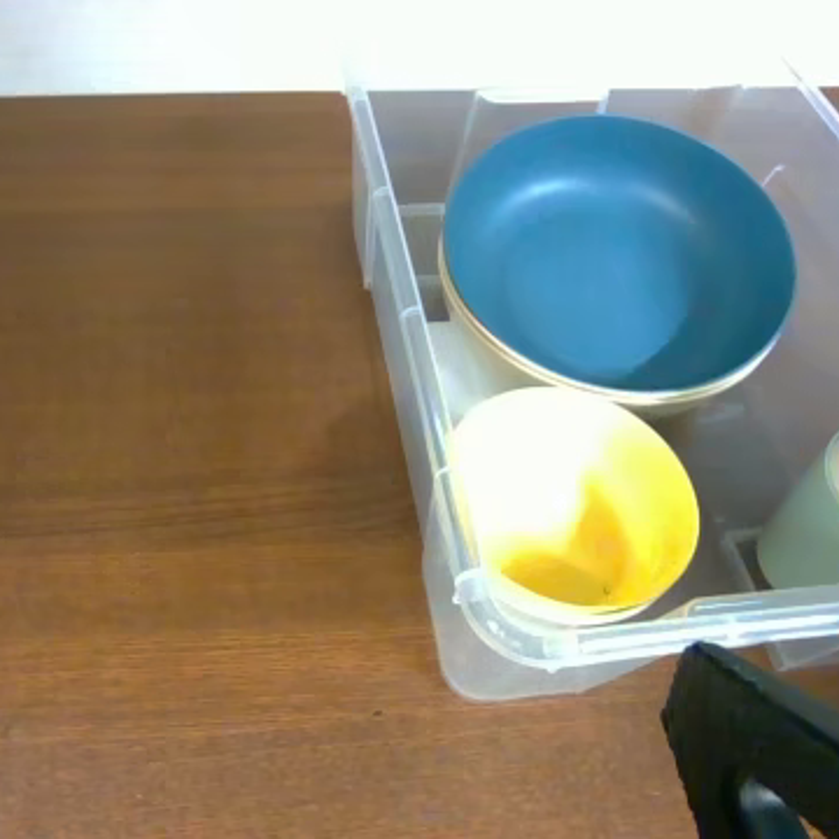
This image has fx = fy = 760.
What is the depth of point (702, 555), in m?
0.417
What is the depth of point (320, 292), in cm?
52.0
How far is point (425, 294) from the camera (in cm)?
51.9
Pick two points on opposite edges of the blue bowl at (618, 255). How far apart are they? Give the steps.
Physical size ≈ 20.2 cm
Edge pixels: (449, 208), (789, 305)
Apparent size = √((789 - 449)² + (305 - 208)²) = 354 px
